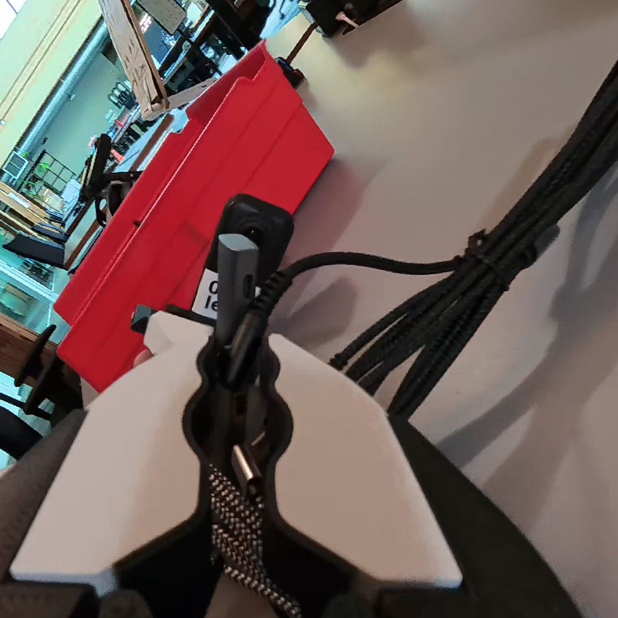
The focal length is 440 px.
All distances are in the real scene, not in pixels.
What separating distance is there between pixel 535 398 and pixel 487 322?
0.042m

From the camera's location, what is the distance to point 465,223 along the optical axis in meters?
0.247

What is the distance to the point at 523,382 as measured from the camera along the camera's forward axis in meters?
0.172

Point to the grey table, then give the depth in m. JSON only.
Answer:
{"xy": [598, 436], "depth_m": 0.146}

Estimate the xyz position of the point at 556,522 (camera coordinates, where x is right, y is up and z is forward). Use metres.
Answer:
(0.072, -0.064, 0.137)

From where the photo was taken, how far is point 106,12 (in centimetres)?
114.1

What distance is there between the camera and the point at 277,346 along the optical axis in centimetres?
12.0

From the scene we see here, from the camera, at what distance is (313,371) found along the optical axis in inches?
4.36

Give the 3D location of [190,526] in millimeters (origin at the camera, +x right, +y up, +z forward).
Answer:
(-19, -35, 65)

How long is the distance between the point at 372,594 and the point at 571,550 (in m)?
0.098

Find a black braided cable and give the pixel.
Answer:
[369,261]

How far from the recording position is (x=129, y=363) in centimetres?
33.6

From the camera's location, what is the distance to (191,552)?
2.56 inches

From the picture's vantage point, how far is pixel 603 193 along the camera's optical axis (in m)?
0.202

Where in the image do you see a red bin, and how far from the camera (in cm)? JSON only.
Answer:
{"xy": [225, 178], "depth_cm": 35.3}

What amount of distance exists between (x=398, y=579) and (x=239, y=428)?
9.7cm
